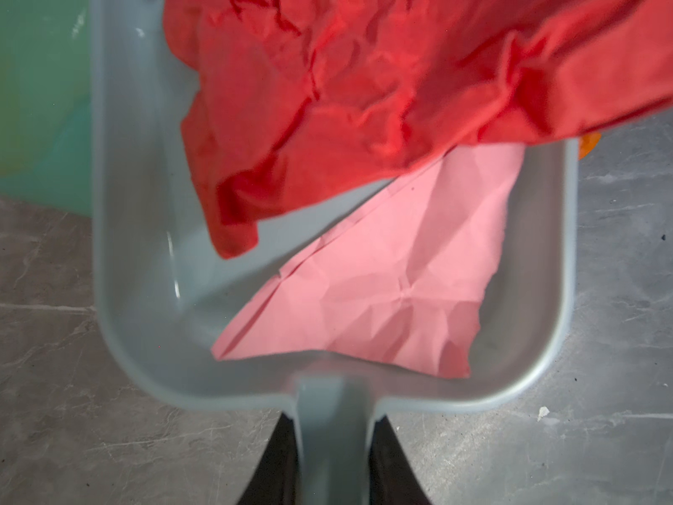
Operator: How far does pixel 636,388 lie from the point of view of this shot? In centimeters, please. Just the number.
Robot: 25.3
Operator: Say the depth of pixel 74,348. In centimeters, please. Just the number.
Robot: 30.0
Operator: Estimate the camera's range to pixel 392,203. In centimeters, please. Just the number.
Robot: 9.8
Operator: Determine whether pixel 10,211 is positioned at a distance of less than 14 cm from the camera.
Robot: No.
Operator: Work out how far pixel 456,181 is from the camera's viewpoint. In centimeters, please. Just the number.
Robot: 9.4
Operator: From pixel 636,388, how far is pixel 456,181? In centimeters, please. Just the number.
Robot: 30.5
